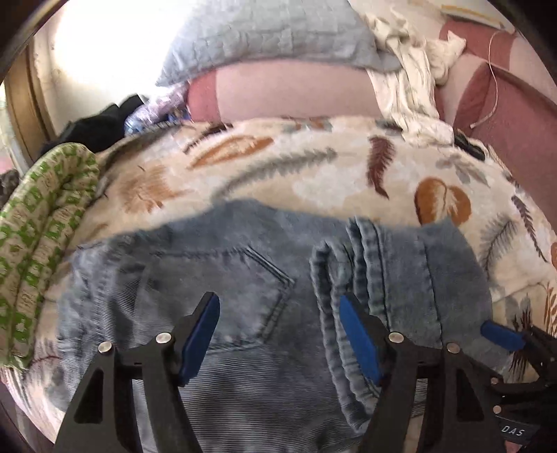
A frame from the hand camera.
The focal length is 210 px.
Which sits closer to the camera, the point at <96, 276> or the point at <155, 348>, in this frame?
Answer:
The point at <155, 348>.
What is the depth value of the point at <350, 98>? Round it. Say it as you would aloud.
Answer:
Forty-five centimetres.
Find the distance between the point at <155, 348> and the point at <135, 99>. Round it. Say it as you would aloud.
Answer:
Ninety-four centimetres.
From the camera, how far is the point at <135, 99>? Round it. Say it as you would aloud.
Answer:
Fifty-seven centimetres.
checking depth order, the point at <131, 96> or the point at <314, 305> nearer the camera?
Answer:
The point at <314, 305>.
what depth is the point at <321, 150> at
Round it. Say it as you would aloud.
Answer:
Thirty-six centimetres.
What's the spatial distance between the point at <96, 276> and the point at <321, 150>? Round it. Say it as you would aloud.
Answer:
Thirty-nine centimetres.
